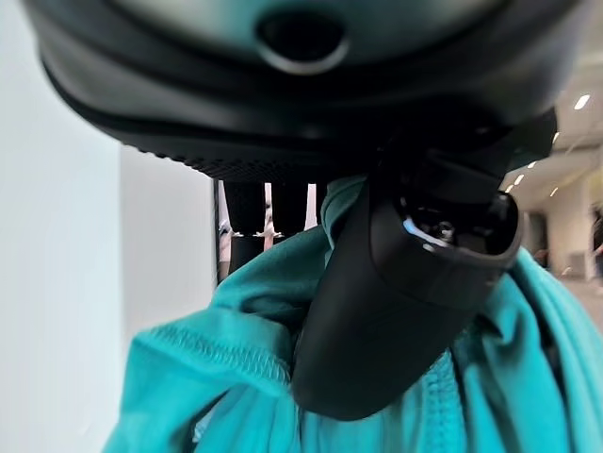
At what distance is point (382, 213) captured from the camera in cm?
5.5

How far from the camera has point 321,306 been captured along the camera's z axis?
68mm

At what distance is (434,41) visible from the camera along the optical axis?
0.145 feet

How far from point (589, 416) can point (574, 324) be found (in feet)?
0.07

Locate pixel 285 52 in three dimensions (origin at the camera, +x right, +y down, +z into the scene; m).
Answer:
(-0.005, -0.030, 0.047)

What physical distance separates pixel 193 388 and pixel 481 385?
0.08m

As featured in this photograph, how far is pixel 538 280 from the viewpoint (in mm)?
79

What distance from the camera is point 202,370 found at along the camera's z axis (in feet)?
0.25

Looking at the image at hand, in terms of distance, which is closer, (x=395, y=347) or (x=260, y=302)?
(x=395, y=347)

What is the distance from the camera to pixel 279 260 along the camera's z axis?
0.09m

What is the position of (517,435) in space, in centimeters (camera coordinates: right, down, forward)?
(5.0, 4.9, 7.0)

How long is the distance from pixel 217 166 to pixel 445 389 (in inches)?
3.28

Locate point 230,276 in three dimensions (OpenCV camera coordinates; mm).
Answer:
(-28, 13, 93)

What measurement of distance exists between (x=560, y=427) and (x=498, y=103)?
0.07 m

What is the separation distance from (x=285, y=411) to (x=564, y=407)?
0.07 m

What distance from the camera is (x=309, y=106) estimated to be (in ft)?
0.18

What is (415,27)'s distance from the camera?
0.04 metres

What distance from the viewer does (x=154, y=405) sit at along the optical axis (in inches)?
3.12

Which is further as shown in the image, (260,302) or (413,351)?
(260,302)

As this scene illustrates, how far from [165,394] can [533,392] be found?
0.314ft
